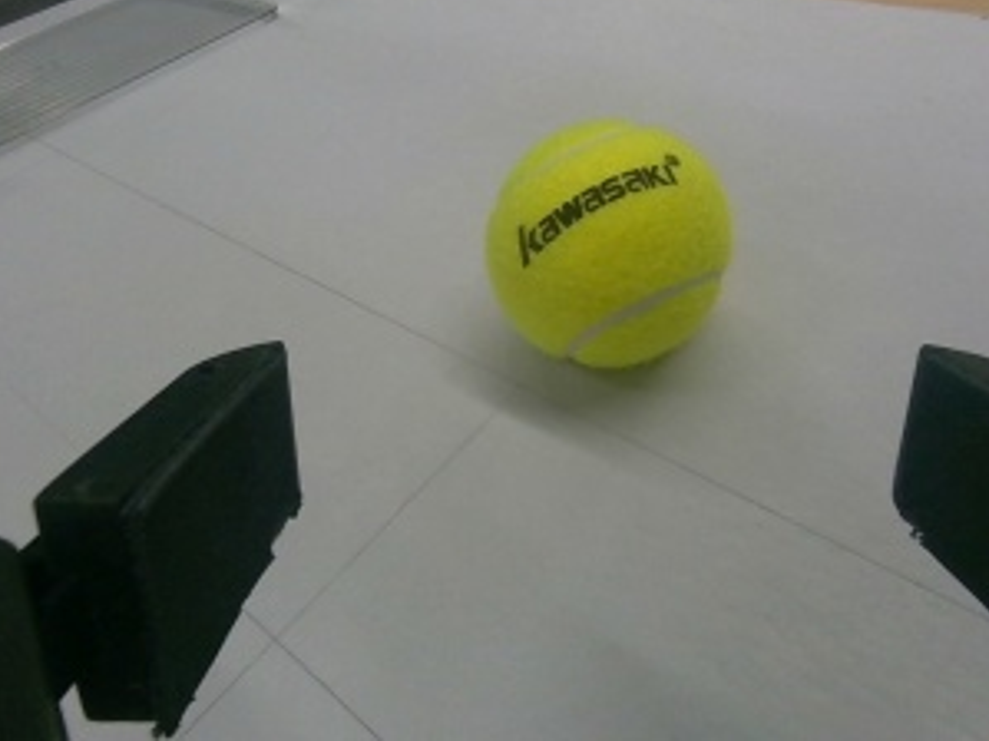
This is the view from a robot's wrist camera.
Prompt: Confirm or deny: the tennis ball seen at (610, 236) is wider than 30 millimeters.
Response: yes

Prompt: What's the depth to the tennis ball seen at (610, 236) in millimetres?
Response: 167 millimeters

